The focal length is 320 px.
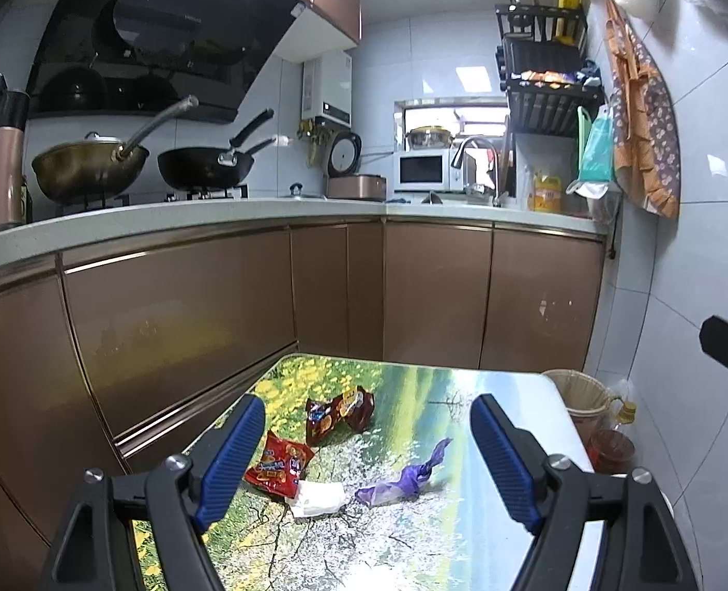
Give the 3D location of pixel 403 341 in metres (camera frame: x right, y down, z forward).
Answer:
(0.177, 0.204, 1.403)

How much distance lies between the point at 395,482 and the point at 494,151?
5.504 ft

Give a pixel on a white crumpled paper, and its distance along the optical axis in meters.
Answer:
[320, 496], 0.308 meters

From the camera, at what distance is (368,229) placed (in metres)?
1.204

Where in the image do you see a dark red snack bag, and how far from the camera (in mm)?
(340,413), 429 mm

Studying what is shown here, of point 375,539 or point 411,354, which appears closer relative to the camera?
point 375,539

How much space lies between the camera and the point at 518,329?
1154 millimetres

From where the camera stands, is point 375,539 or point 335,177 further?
point 335,177

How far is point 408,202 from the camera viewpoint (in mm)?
1612

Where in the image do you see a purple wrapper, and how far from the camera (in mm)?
(405, 479), 320 mm

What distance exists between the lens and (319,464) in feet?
1.246

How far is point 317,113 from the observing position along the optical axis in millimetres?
1480

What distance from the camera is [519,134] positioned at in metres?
1.412

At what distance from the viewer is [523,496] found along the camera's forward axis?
6.2cm

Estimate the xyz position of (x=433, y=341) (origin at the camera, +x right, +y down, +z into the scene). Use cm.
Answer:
(29.9, 19.6, 133.6)

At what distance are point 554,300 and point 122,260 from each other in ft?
4.287

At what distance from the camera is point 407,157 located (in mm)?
1727

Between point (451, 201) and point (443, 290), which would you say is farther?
point (451, 201)

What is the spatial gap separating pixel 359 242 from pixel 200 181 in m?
0.591

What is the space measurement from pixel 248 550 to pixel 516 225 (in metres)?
1.210
